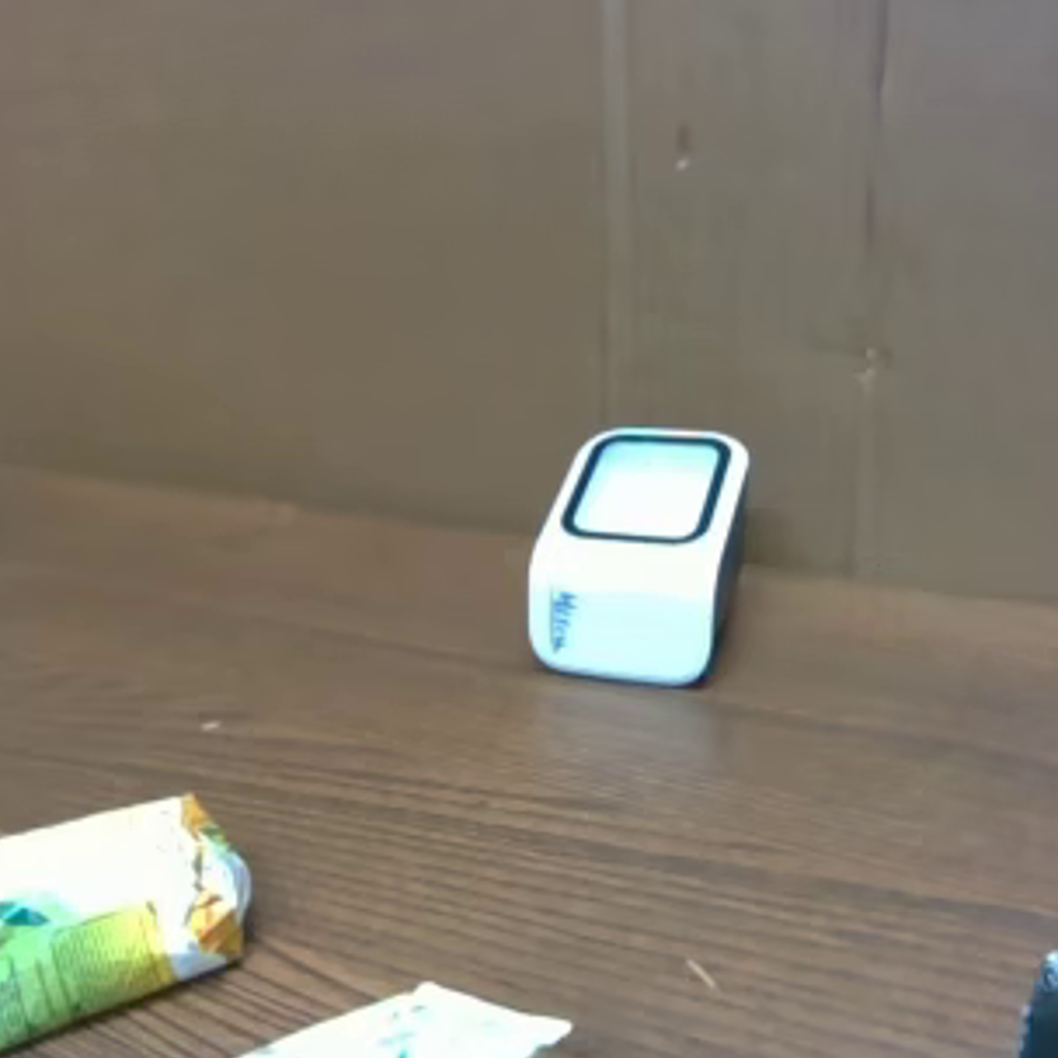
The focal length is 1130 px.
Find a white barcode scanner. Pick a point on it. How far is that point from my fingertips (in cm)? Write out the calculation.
Where the fingertips would meet: pixel (464, 1016), depth ≈ 9.5 cm
White barcode scanner: pixel (635, 558), depth ≈ 52.2 cm
Ahead = object depth - fingertip depth = 52.2 - 9.5 = 42.7 cm
Right of the fingertips ≈ 7.8 cm
Down from the fingertips ≈ -5.5 cm
Distance = √(ahead² + right² + down²) = √(42.7² + 7.8² + (-5.5)²) = 43.8 cm
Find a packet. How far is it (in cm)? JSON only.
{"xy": [71, 917], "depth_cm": 34.7}
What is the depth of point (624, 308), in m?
0.646
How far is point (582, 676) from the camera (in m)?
0.550
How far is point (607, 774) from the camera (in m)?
0.471
